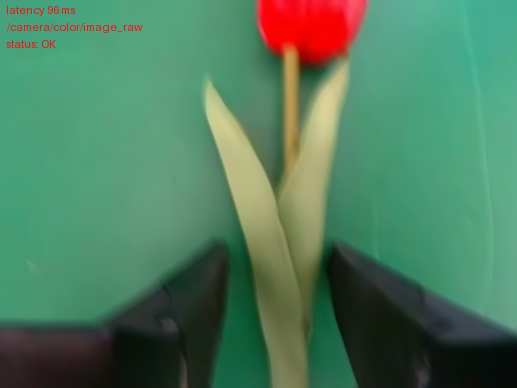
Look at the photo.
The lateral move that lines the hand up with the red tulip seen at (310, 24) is 0.010 m to the right.
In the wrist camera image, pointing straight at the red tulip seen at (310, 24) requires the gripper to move up.
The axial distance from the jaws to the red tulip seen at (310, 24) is 0.012 m.
